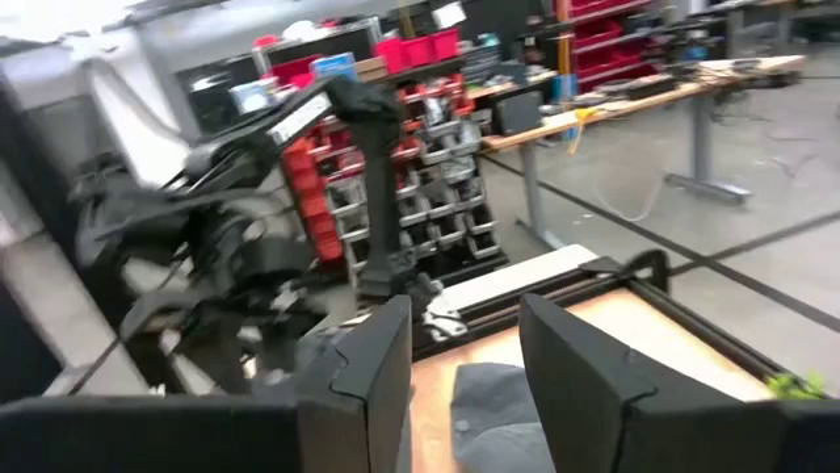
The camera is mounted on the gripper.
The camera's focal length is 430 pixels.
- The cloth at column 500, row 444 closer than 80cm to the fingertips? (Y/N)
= Y.
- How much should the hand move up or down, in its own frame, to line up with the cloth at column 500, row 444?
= Down by 30.3cm.
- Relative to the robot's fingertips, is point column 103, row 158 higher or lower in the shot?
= Higher.
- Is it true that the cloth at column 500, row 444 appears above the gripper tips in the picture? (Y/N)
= N.
